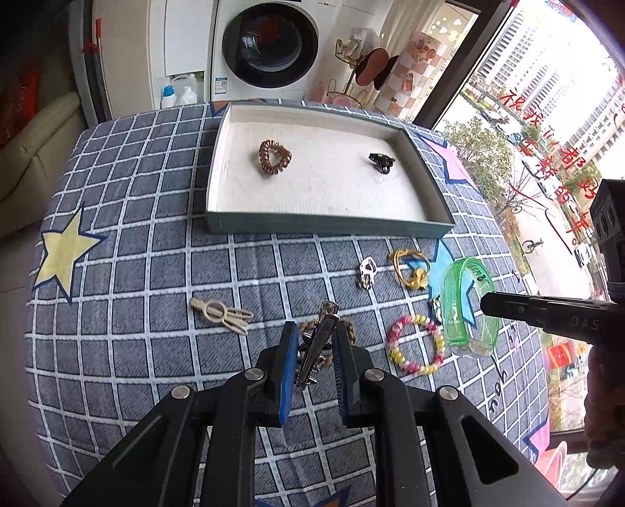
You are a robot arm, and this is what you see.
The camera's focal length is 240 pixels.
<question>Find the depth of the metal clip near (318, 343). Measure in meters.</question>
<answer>0.116</answer>
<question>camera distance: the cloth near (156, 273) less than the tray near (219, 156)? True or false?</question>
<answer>True</answer>
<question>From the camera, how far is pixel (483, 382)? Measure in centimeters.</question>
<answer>22.4</answer>
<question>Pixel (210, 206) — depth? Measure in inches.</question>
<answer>8.0</answer>
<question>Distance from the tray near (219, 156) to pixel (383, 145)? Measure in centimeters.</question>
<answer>26.6</answer>
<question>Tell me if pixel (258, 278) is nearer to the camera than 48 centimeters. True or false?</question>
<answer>True</answer>
